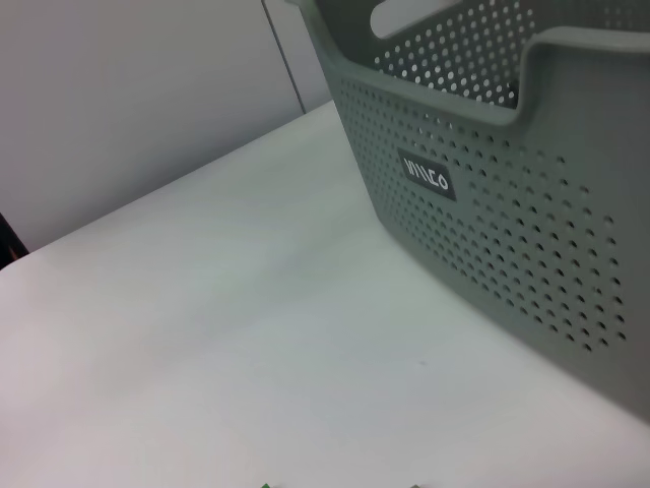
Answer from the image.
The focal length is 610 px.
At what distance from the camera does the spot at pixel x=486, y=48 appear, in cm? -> Close to 52.4 cm.
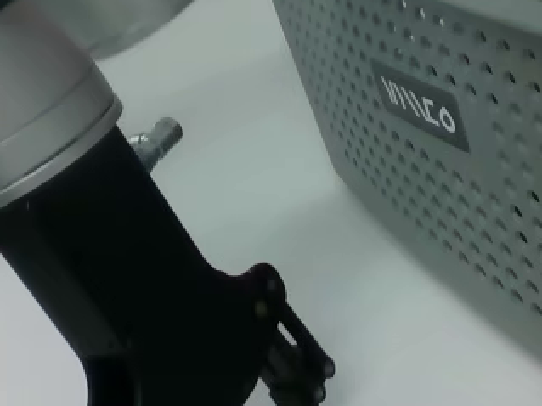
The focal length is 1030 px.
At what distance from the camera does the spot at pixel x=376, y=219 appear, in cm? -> Close to 47.5 cm.
